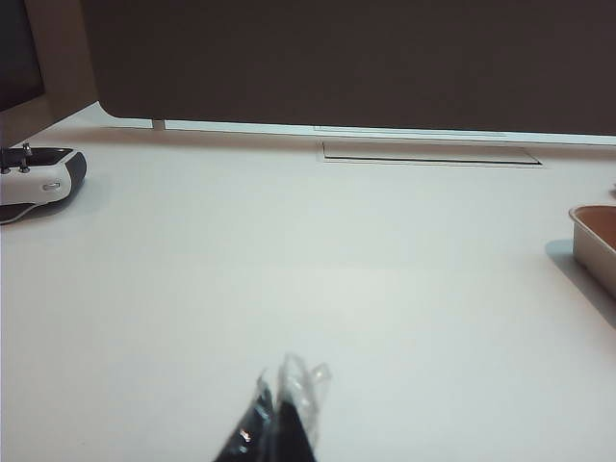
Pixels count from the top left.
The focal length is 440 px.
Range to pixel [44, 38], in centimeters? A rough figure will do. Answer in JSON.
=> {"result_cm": 189}
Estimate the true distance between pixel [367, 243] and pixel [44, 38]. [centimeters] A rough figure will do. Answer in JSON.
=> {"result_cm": 206}
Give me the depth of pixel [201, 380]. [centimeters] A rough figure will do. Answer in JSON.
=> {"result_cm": 30}
